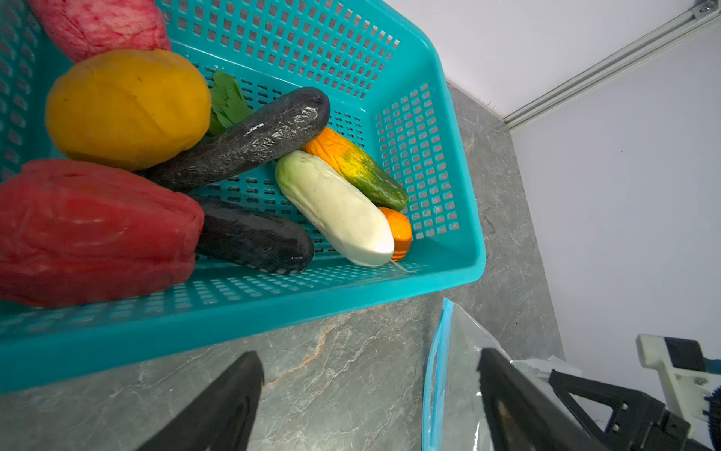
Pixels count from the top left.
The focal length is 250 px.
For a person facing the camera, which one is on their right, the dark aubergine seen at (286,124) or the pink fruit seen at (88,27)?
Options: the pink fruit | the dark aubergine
the pink fruit
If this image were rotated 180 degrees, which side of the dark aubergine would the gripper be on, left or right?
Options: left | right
left
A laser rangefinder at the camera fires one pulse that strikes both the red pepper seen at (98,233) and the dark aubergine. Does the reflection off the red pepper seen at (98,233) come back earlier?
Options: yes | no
yes
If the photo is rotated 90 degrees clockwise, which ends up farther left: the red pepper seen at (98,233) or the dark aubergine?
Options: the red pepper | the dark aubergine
the red pepper
